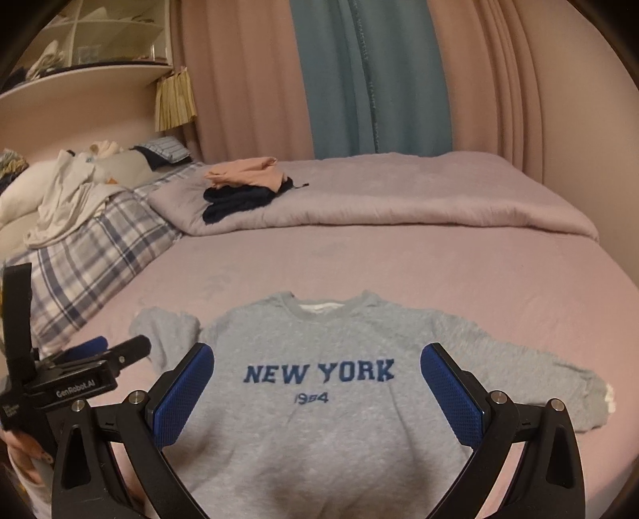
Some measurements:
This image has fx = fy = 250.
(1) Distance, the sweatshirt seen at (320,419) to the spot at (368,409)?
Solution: 2.2 inches
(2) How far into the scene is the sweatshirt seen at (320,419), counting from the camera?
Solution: 9.7 inches
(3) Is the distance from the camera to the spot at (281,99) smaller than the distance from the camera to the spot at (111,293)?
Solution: No
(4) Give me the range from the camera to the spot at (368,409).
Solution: 9.8 inches
